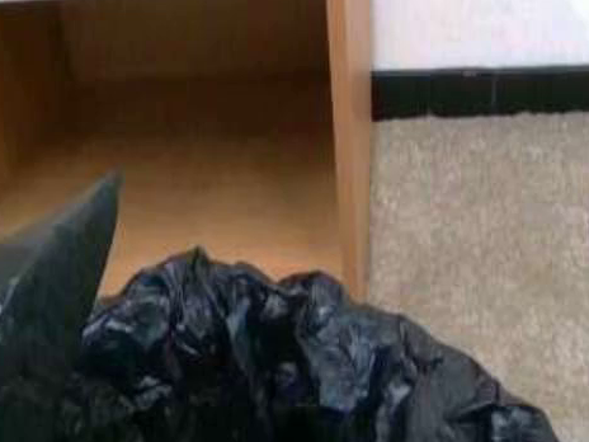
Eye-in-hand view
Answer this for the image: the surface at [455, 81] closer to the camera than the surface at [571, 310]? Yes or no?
no
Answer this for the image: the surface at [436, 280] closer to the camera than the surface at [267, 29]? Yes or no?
yes
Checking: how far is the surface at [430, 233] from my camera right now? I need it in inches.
Approximately 26.7 inches.
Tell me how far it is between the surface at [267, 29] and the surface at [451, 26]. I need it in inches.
The distance is about 8.8 inches.
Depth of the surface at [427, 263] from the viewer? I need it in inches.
Its depth is about 25.6 inches.
